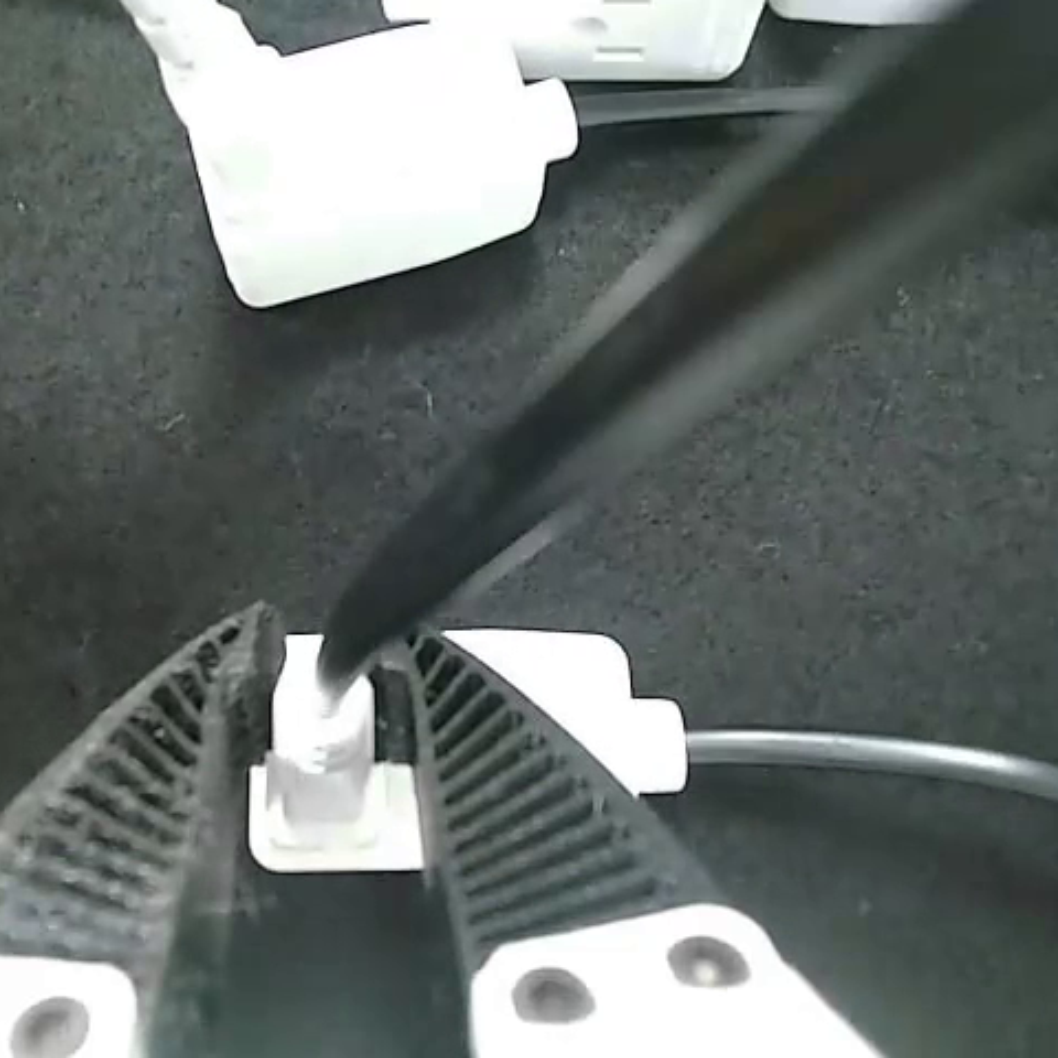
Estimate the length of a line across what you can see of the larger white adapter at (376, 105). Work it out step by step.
Physical size ≈ 4.9 cm
Edge pixels: (193, 156), (516, 67)
Size in the image = sqrt((516 - 193)^2 + (156 - 67)^2) = 335 px
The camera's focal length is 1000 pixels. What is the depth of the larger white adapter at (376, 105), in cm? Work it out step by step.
Depth = focal length * physical size / size in the image = 1000 * 4.9 / 335 = 14.6 cm
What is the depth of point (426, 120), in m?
0.141
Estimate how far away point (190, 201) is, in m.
0.160
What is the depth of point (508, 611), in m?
0.147
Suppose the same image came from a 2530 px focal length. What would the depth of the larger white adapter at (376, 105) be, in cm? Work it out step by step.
Depth = focal length * physical size / size in the image = 2530 * 4.9 / 335 = 37.0 cm
